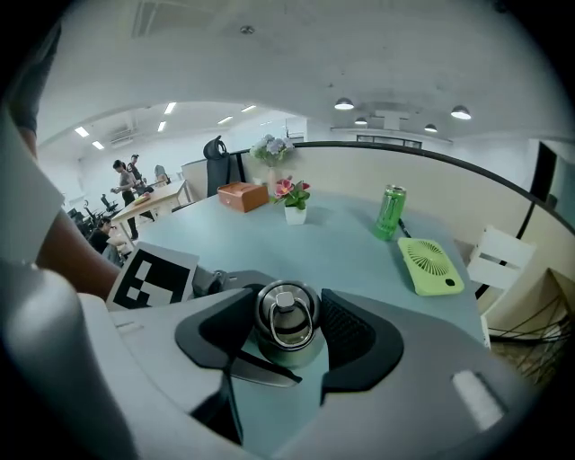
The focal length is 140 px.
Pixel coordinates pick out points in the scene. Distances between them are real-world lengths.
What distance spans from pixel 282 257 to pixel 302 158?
59.6 centimetres

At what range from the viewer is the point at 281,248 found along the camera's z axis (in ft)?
1.164

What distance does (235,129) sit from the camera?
14.801 ft

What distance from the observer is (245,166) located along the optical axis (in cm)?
97.8

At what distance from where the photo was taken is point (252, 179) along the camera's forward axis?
0.991m

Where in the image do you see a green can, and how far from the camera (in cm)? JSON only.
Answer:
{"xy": [391, 212], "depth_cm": 29.9}

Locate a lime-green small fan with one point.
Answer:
(431,264)

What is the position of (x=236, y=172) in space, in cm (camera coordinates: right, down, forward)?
(-42.5, -42.1, 103.1)

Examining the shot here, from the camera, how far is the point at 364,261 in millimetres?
285

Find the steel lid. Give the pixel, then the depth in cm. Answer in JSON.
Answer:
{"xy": [285, 322], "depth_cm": 7.6}

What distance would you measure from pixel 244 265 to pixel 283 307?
0.245 m

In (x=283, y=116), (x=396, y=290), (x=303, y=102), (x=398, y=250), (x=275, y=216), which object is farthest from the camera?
(x=283, y=116)

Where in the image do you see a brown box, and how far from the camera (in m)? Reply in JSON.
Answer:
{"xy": [243, 196], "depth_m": 0.535}

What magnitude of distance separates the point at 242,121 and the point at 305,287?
6.077m

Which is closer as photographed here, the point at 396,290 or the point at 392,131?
the point at 396,290

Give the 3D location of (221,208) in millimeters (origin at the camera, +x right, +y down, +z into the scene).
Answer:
(-333, -76, 628)

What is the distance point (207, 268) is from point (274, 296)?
29.3 cm

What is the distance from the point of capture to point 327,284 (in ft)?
0.812

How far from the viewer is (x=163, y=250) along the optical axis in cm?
9.3

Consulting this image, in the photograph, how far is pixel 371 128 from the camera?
14.993 feet

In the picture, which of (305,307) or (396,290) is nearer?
(305,307)
